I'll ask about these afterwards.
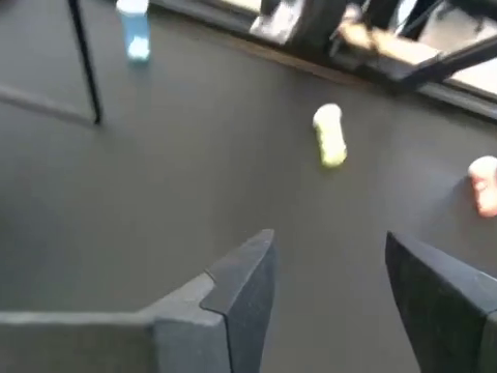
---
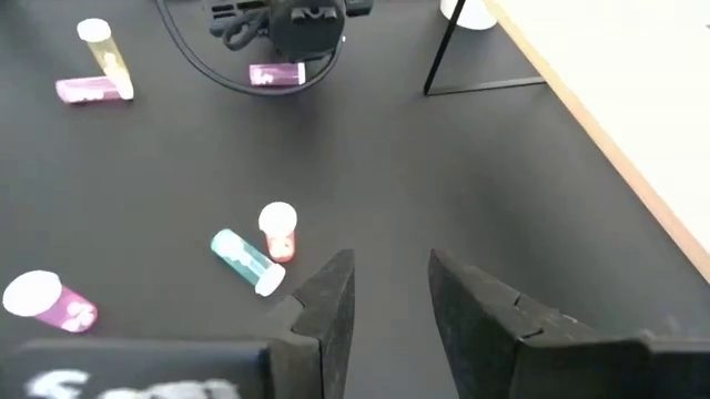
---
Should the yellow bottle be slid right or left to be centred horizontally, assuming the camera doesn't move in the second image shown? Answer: Right
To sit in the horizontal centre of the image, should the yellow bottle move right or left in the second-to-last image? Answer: Left
